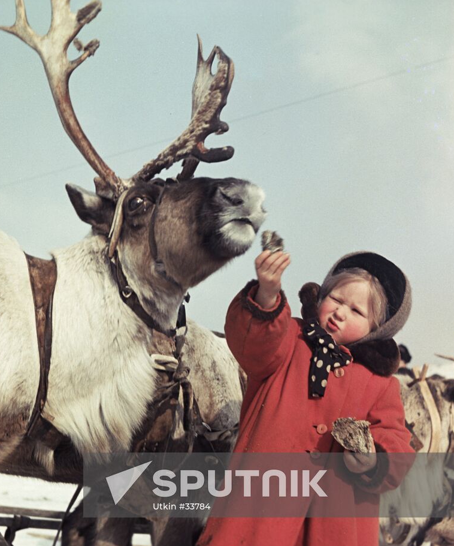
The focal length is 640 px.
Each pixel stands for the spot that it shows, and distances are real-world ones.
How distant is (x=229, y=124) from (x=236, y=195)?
1.38ft

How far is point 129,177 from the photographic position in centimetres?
145

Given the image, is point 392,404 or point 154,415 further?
point 154,415

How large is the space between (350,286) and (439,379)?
75cm

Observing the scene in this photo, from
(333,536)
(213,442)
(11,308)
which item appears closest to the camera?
(333,536)

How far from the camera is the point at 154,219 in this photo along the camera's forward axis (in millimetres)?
1331

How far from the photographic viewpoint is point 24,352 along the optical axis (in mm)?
1202

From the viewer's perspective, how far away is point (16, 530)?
142 centimetres

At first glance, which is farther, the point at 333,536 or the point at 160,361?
the point at 160,361

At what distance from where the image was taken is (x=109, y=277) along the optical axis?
1.32m

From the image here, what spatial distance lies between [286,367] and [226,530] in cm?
29

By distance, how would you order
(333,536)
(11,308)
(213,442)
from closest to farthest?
(333,536) → (11,308) → (213,442)

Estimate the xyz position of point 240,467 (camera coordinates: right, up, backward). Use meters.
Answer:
(0.02, -0.33, -1.08)

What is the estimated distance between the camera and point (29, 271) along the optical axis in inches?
50.6

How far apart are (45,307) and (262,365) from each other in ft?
1.51

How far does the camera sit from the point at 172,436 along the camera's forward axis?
4.49 ft

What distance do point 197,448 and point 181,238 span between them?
1.59 feet

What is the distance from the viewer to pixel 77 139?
1423 mm

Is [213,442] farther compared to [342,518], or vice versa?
[213,442]

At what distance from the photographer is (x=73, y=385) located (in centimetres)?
124

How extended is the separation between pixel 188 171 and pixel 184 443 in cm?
60

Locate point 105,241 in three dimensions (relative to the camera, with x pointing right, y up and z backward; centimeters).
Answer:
(-26, 7, -136)

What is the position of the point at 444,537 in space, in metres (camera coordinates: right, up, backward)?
(0.57, -0.69, -1.68)
